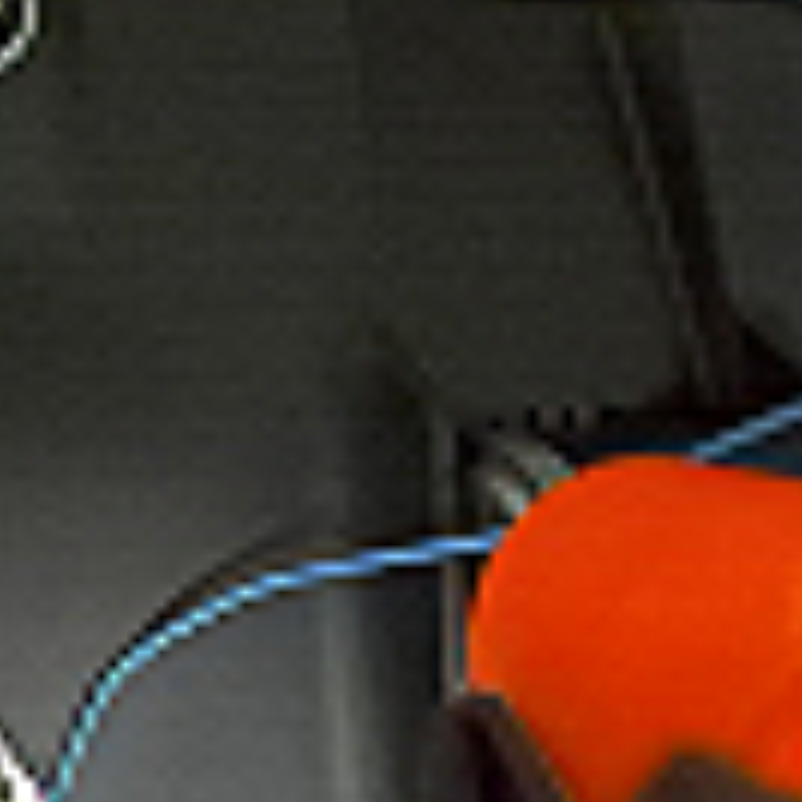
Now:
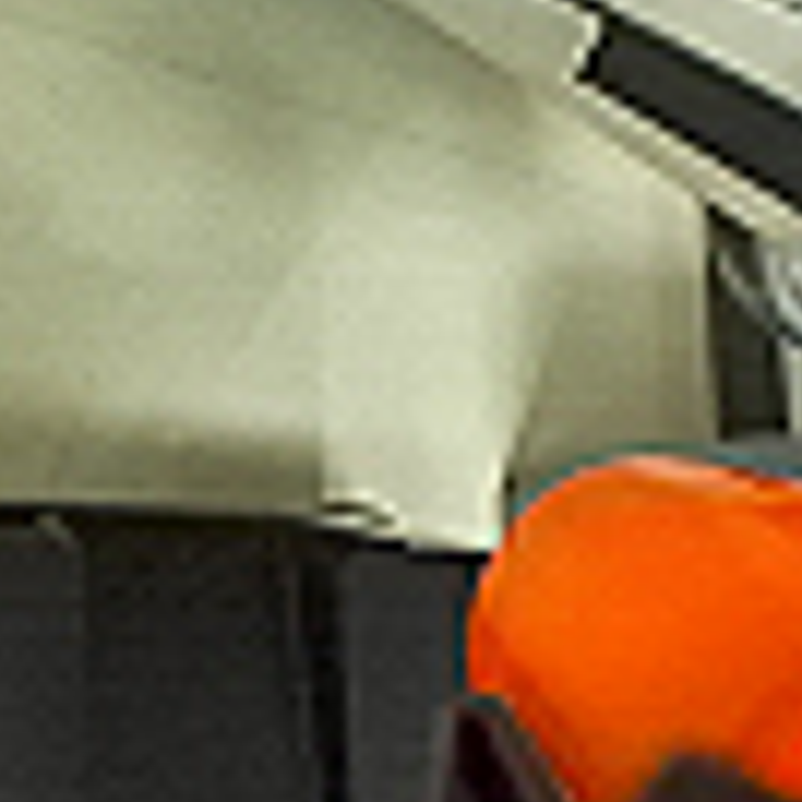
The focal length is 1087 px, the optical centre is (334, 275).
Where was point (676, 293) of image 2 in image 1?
out of view
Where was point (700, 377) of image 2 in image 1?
out of view
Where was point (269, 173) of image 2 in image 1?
out of view
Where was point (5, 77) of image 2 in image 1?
out of view
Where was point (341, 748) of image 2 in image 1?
[695, 205]
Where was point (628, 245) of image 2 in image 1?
out of view
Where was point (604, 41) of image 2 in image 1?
out of view
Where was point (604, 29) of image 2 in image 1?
out of view
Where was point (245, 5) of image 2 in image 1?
out of view
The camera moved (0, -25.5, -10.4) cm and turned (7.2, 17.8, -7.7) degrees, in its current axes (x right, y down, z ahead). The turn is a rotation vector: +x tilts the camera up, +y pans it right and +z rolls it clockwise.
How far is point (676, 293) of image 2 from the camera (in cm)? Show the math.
Same point in image 1: out of view, so can't triangulate
Depth by eye: about 157.5 cm
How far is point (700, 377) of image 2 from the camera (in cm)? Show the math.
Same point in image 1: out of view, so can't triangulate
Depth by eye: about 158.3 cm
